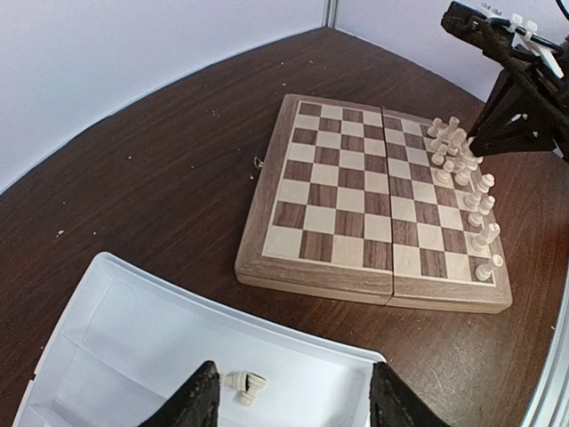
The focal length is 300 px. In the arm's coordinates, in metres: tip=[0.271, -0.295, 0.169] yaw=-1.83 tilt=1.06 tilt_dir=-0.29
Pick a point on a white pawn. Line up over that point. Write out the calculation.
White pawn: at (484, 270)
Spot straight below the gripper: (284, 398)
Error right in the image ≈ 0.197 m
Error up in the image ≈ 0.103 m
Image right, in the arm's axes = (cos(yaw), sin(yaw)) = (cos(-1.83), sin(-1.83)) = (-0.256, -0.967)
Image up, in the arm's axes = (-sin(yaw), cos(yaw)) = (0.967, -0.256)
Move = error right * image right + error up * image up = 0.197 * (-0.256, -0.967) + 0.103 * (0.967, -0.256) = (0.049, -0.217) m
Goal = tip + move = (0.271, -0.295) + (0.049, -0.217) = (0.320, -0.512) m
Length of the move = sqrt(0.049^2 + (-0.217)^2) = 0.222 m
Lined up to begin with (within 0.02 m)? 0.222 >= 0.02, so no
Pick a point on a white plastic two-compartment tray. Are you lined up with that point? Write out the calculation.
White plastic two-compartment tray: at (133, 334)
Spot straight below the gripper: (284, 398)
Error right in the image ≈ -0.140 m
Error up in the image ≈ 0.043 m
Image right, in the arm's axes = (cos(yaw), sin(yaw)) = (cos(-1.83), sin(-1.83)) = (-0.256, -0.967)
Image up, in the arm's axes = (-sin(yaw), cos(yaw)) = (0.967, -0.256)
Move = error right * image right + error up * image up = -0.140 * (-0.256, -0.967) + 0.043 * (0.967, -0.256) = (0.077, 0.124) m
Goal = tip + move = (0.271, -0.295) + (0.077, 0.124) = (0.348, -0.171) m
Length of the move = sqrt(0.077^2 + 0.124^2) = 0.146 m
Lined up (within 0.02 m)? 0.146 >= 0.02, so no
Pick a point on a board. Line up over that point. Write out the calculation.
Board: at (354, 220)
Spot straight below the gripper: (284, 398)
Error right in the image ≈ 0.065 m
Error up in the image ≈ 0.164 m
Image right, in the arm's axes = (cos(yaw), sin(yaw)) = (cos(-1.83), sin(-1.83)) = (-0.256, -0.967)
Image up, in the arm's axes = (-sin(yaw), cos(yaw)) = (0.967, -0.256)
Move = error right * image right + error up * image up = 0.065 * (-0.256, -0.967) + 0.164 * (0.967, -0.256) = (0.142, -0.105) m
Goal = tip + move = (0.271, -0.295) + (0.142, -0.105) = (0.413, -0.400) m
Length of the move = sqrt(0.142^2 + (-0.105)^2) = 0.177 m
Lined up to begin with (within 0.02 m)? 0.177 >= 0.02, so no
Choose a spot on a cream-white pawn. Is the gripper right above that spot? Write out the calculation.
Cream-white pawn: at (486, 236)
Spot straight below the gripper: (284, 398)
Error right in the image ≈ 0.201 m
Error up in the image ≈ 0.134 m
Image right, in the arm's axes = (cos(yaw), sin(yaw)) = (cos(-1.83), sin(-1.83)) = (-0.256, -0.967)
Image up, in the arm's axes = (-sin(yaw), cos(yaw)) = (0.967, -0.256)
Move = error right * image right + error up * image up = 0.201 * (-0.256, -0.967) + 0.134 * (0.967, -0.256) = (0.078, -0.229) m
Goal = tip + move = (0.271, -0.295) + (0.078, -0.229) = (0.349, -0.524) m
Length of the move = sqrt(0.078^2 + (-0.229)^2) = 0.242 m
Lined up (within 0.02 m)? 0.242 >= 0.02, so no
